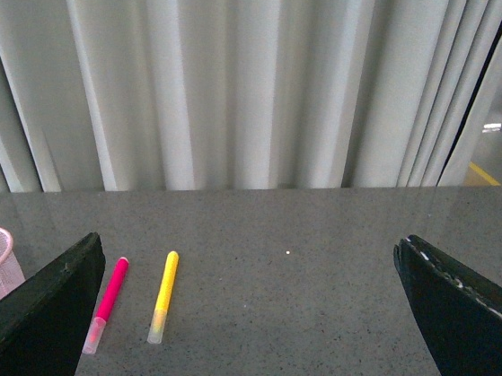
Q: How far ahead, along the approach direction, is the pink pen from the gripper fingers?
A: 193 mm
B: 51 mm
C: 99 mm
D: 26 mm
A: A
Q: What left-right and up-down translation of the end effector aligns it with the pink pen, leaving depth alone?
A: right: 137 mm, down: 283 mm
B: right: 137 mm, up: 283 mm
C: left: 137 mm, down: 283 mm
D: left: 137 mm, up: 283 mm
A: C
